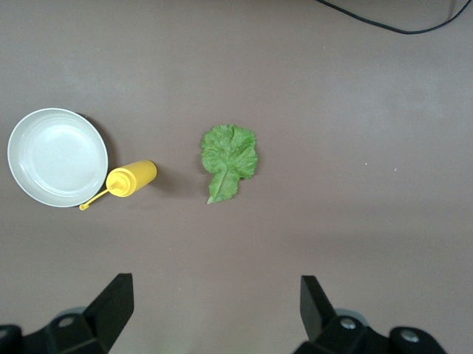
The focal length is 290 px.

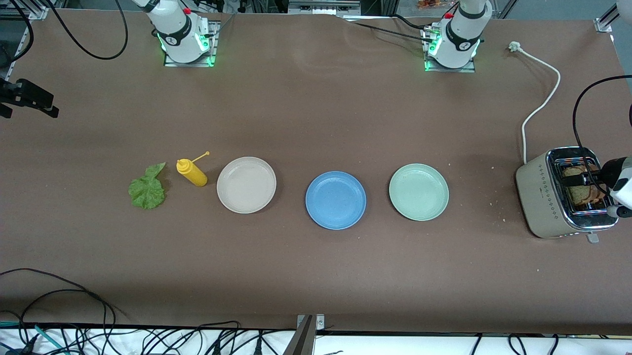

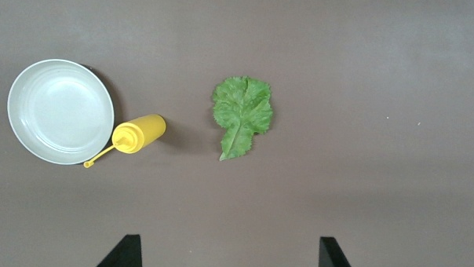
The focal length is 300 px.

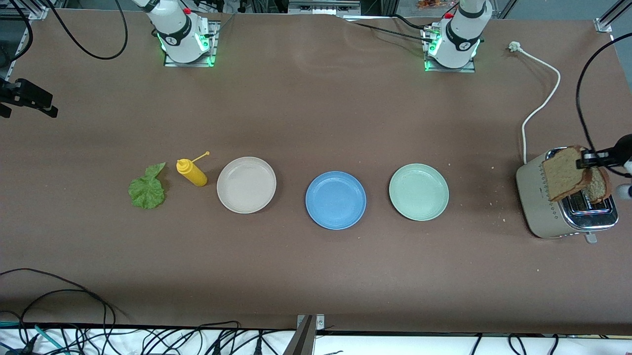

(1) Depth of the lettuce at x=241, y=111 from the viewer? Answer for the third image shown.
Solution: 56.9cm
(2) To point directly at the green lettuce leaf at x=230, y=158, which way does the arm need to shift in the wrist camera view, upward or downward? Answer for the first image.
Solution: up
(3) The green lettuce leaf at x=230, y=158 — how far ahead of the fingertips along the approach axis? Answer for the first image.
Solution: 41.4cm
